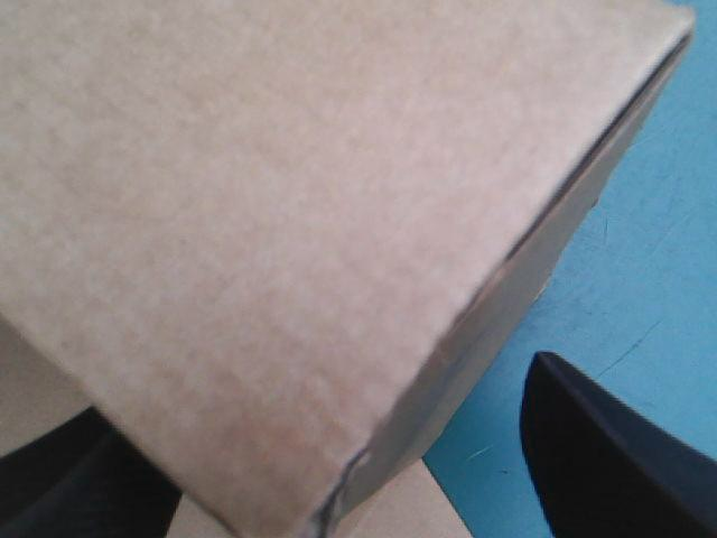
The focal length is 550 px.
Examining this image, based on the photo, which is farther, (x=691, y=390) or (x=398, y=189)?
(x=691, y=390)

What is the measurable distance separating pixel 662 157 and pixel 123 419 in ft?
0.908

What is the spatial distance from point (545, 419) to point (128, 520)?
7.6 cm

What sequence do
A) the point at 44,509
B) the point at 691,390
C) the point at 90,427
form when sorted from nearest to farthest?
the point at 44,509
the point at 90,427
the point at 691,390

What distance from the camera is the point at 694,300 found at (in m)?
0.254

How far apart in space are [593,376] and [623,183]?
94mm

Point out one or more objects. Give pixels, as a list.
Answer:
- folded side wall [280,224]

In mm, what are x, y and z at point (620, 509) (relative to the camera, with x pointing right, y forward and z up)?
(38, 82, -39)

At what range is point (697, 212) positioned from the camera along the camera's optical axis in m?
0.263

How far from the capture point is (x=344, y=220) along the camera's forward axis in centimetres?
7.2

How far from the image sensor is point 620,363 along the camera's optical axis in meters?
0.252

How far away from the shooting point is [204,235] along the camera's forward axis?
2.87 inches

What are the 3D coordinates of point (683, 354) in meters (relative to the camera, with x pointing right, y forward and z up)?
(0.145, 0.249, -0.050)

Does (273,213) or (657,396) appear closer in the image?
(273,213)

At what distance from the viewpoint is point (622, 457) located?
0.081 m

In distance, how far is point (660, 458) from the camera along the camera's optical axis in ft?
0.260

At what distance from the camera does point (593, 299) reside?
260 mm

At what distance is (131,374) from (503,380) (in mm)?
217
